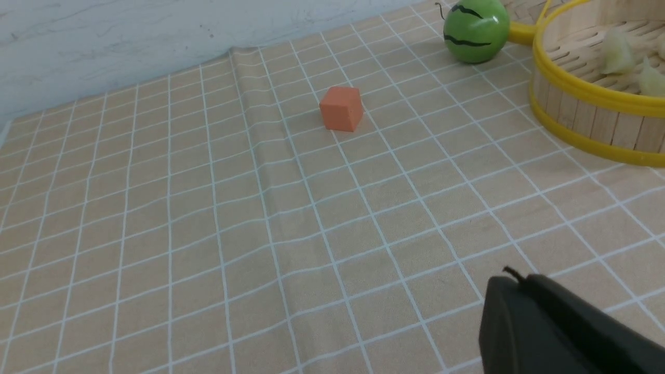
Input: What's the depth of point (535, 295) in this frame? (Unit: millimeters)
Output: 104 millimeters
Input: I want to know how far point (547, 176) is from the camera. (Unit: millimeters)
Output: 422 millimeters
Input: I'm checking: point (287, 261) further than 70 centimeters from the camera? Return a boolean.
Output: false
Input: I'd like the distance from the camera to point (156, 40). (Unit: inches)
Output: 27.4 inches
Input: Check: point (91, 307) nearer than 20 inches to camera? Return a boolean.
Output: true
